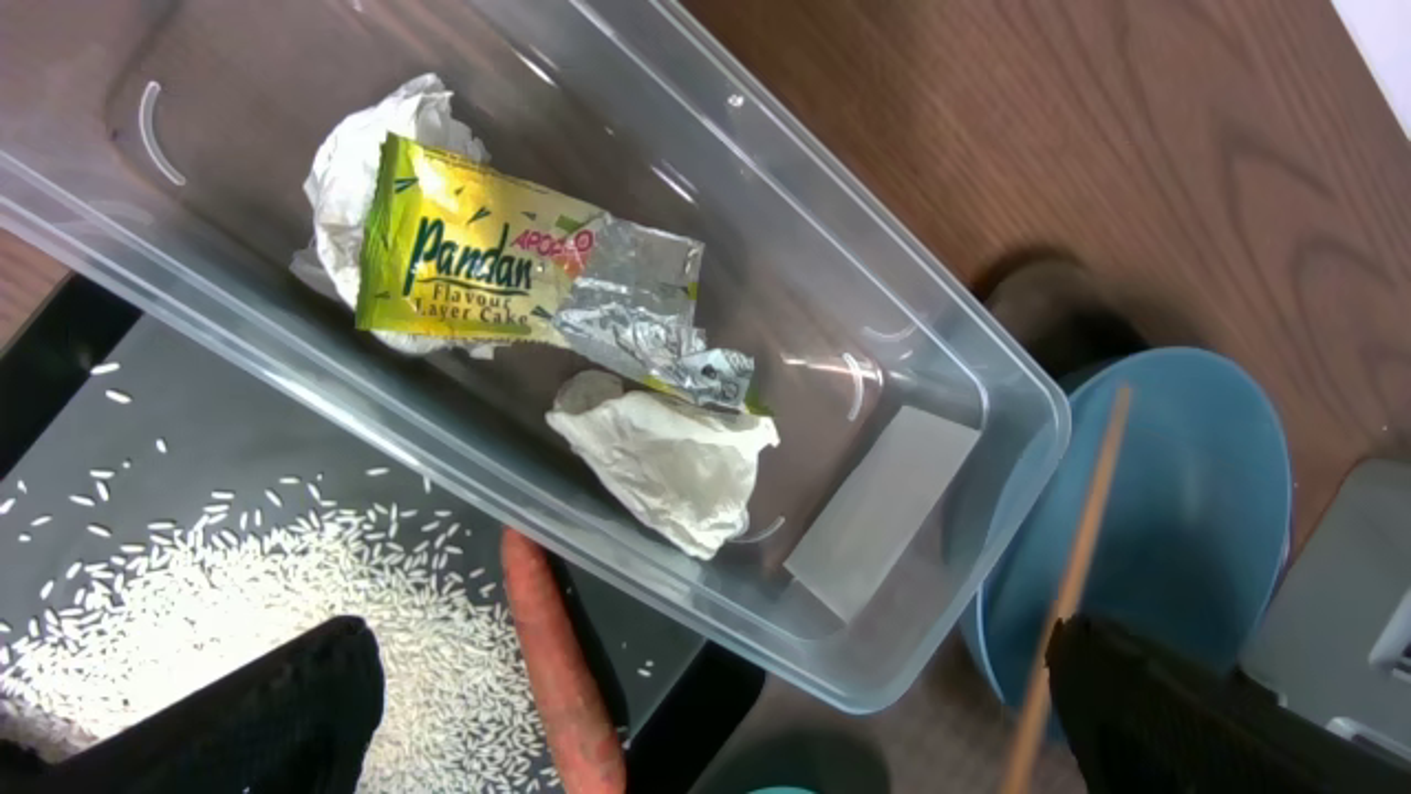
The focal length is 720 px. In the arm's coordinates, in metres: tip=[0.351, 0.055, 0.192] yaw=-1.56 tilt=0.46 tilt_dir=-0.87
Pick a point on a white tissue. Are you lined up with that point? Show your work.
White tissue: pixel (669, 451)
Going straight down, the gripper lands at: (525, 405)
Gap right in the image ~ 0.047 m
Gap up in the image ~ -0.014 m
Image right, in the arm's axes = (cos(yaw), sin(yaw)) = (cos(-1.56), sin(-1.56)) = (0.011, -1.000)
Image up, in the arm's axes = (-sin(yaw), cos(yaw)) = (1.000, 0.011)
Move = gap right * image right + gap up * image up = 0.047 * (0.011, -1.000) + (-0.014) * (1.000, 0.011) = (-0.013, -0.047) m
Goal = tip + move = (0.351, 0.055) + (-0.013, -0.047) = (0.338, 0.008) m
Length of the move = sqrt((-0.013)**2 + (-0.047)**2) = 0.049 m
Lined up (within 0.02 m)? 0.049 >= 0.02, so no
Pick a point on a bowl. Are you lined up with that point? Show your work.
Bowl: pixel (1193, 541)
Going straight down, the gripper lands at: (525, 405)
Gap right in the image ~ 0.361 m
Gap up in the image ~ -0.094 m
Image right, in the arm's axes = (cos(yaw), sin(yaw)) = (cos(-1.56), sin(-1.56)) = (0.011, -1.000)
Image up, in the arm's axes = (-sin(yaw), cos(yaw)) = (1.000, 0.011)
Move = gap right * image right + gap up * image up = 0.361 * (0.011, -1.000) + (-0.094) * (1.000, 0.011) = (-0.090, -0.362) m
Goal = tip + move = (0.351, 0.055) + (-0.090, -0.362) = (0.261, -0.307) m
Length of the move = sqrt((-0.090)**2 + (-0.362)**2) = 0.373 m
Lined up (within 0.02 m)? 0.373 >= 0.02, so no
